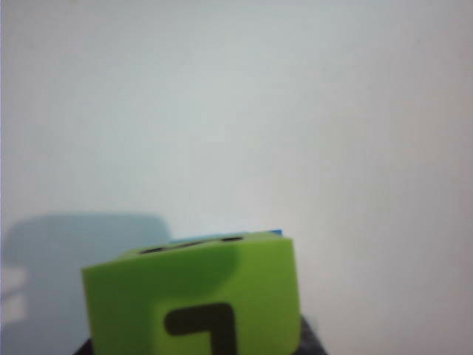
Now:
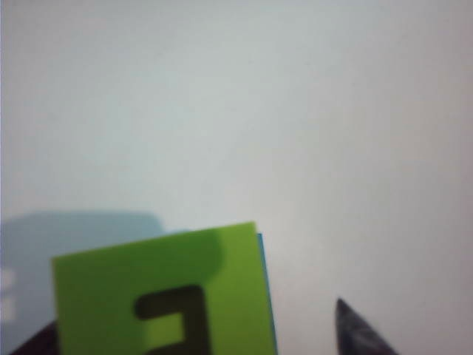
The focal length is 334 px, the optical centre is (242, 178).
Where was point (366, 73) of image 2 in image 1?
[379, 77]
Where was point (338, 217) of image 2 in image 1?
[353, 217]
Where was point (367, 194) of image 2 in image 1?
[381, 194]
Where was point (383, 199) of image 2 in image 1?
[397, 199]
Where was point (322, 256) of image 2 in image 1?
[337, 254]
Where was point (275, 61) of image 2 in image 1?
[291, 67]
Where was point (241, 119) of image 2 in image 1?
[259, 122]
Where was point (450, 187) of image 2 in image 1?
[462, 188]
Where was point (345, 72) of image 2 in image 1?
[359, 77]
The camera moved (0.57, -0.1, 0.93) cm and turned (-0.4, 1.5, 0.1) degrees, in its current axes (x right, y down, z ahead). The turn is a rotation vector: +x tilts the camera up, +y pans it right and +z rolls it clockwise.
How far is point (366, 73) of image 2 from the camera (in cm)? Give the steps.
In image 1: (379, 77)
Lens distortion: small
Corrected for the turn = (379, 77) rotated by (0.4, -1.5, -0.1) degrees = (369, 75)
Parallax in x = 369 - 366 = 3 px, too small to triangulate
Estimated depth ≈ 22.8 cm
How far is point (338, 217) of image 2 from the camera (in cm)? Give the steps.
In image 1: (353, 217)
Lens distortion: small
Corrected for the turn = (353, 217) rotated by (0.4, -1.5, -0.1) degrees = (343, 214)
Parallax in x = 343 - 338 = 5 px, too small to triangulate
Estimated depth ≈ 20.2 cm
